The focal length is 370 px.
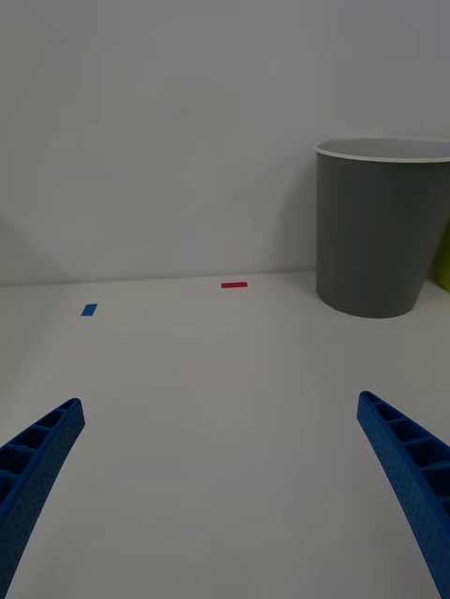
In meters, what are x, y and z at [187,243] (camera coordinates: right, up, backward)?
(-0.065, 0.102, -0.651)

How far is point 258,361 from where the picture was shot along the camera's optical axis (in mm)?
470

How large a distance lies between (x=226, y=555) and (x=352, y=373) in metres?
0.25

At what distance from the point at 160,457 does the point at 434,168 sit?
1.400 feet

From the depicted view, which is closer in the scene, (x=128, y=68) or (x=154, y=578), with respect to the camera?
(x=154, y=578)

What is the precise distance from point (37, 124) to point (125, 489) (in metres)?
0.52

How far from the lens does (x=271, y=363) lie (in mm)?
465

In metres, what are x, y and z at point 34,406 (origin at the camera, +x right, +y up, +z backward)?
(-0.214, -0.119, -0.413)

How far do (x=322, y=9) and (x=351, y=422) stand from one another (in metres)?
0.53

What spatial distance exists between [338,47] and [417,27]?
0.364ft

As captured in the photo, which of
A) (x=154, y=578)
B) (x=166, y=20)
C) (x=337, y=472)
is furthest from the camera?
(x=166, y=20)

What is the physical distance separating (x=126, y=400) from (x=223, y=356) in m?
0.14

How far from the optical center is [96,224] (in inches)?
24.53

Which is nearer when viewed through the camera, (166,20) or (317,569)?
(317,569)

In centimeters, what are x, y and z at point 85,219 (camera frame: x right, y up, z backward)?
(-23.2, 13.8, -61.8)

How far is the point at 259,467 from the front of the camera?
336mm

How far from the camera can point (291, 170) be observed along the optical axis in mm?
598

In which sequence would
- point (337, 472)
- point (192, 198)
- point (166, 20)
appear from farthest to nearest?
point (192, 198) → point (166, 20) → point (337, 472)

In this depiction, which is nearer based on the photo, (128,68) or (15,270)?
(128,68)

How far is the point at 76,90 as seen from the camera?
52.1 centimetres

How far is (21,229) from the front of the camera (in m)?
0.62

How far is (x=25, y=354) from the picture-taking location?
0.50 meters

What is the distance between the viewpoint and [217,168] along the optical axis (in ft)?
1.93
